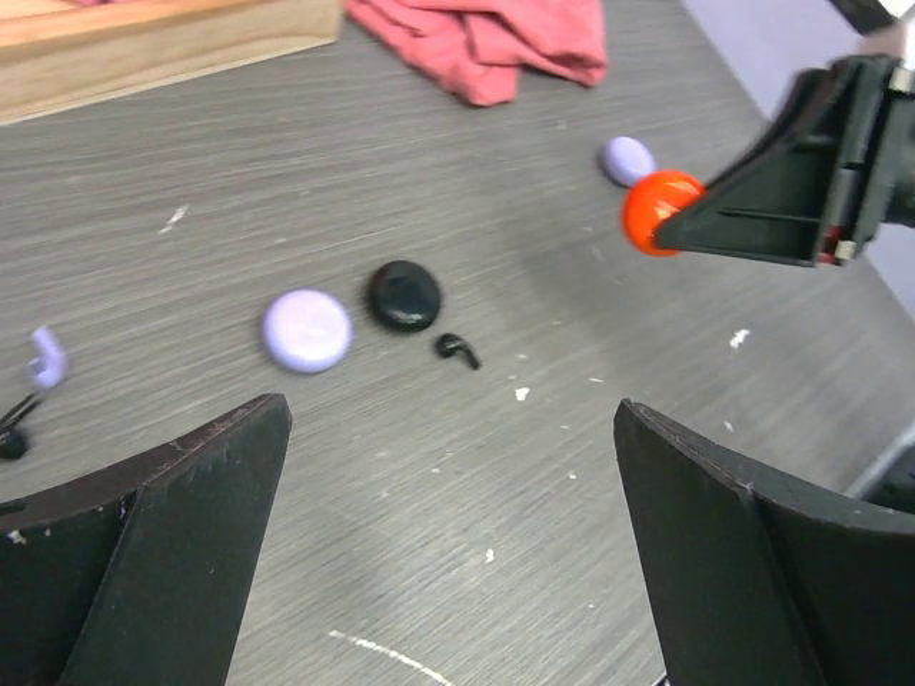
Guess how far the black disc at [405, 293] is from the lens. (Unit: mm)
347 mm
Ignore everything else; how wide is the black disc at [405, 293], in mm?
45 mm
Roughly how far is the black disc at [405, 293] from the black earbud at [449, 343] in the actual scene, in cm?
4.2 cm
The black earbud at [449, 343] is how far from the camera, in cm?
35.7 cm
